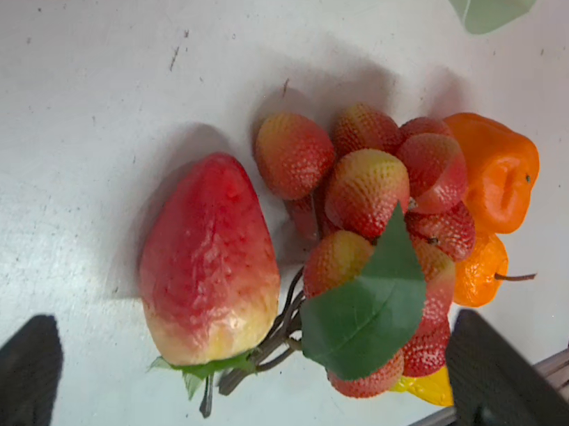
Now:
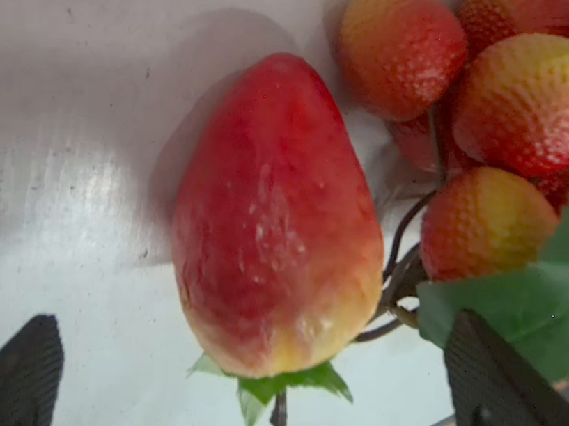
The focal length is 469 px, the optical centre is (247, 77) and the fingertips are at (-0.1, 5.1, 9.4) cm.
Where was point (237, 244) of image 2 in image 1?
[191, 268]
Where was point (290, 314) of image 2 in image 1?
[222, 314]
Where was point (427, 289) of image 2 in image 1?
[306, 310]
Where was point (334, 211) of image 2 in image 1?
[250, 252]
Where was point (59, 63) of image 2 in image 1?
[83, 150]
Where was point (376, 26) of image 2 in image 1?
[278, 138]
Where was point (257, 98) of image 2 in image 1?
[205, 179]
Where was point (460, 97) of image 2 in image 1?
[328, 186]
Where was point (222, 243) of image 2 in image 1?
[182, 268]
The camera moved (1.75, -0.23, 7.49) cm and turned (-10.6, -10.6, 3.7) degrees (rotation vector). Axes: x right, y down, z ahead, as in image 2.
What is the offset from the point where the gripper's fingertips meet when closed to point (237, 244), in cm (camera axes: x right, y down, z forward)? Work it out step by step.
In image 1: (191, 268)
Lens distortion: small, but non-square pixels can throw off triangulation
Estimated depth ~ 10.4 cm
Right of the camera ~ -0.2 cm
Down from the camera ~ 3.5 cm
From the fingertips = (right, down, depth) - fingertips = (-0.2, 3.5, 10.4) - (-0.1, 5.1, 9.4) = (-0.1, -1.6, 1.0) cm
Between the fingers? no
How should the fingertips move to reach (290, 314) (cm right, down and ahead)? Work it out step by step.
In image 1: (222, 314)
Lens distortion: small, but non-square pixels can throw off triangulation
Estimated depth ~ 10.2 cm
Right of the camera ~ 0.9 cm
Down from the camera ~ 4.8 cm
From the fingertips = (right, down, depth) - fingertips = (0.9, 4.8, 10.2) - (-0.1, 5.1, 9.4) = (1.0, -0.3, 0.8) cm
Between the fingers? maybe
